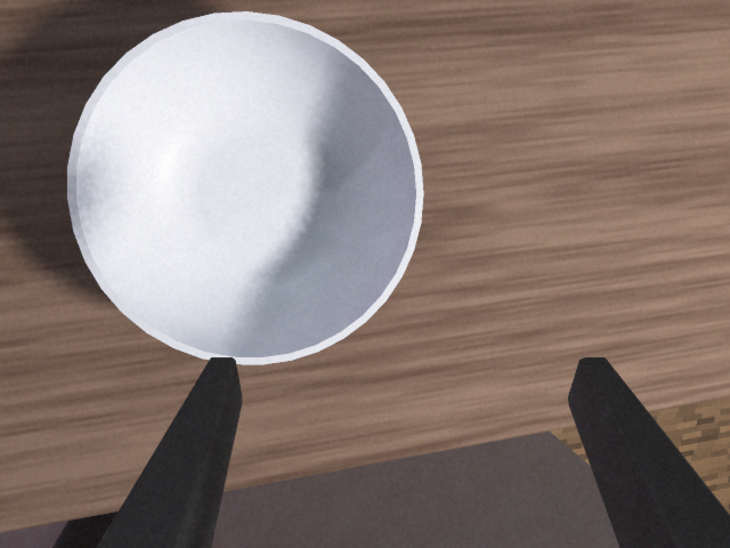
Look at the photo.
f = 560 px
Operator: Give the depth of the bowl at pixel column 245, row 187 relative to the camera. [inches]
Robot: 10.0 in.
Operator: depth from camera for the spot at column 728, row 416
[inches]
Robot: 42.7 in.
Operator: Do you think the spot at column 283, row 496 or the spot at column 572, row 534 is closer to the camera?
Robot: The spot at column 572, row 534.
Operator: How far away from the viewer does the spot at column 475, row 456 sit, in inches?
Robot: 27.4 in.
Operator: From the camera's viewpoint, is the spot at column 242, row 309 closer in than the spot at column 512, row 444? (yes/no)
Robot: Yes.
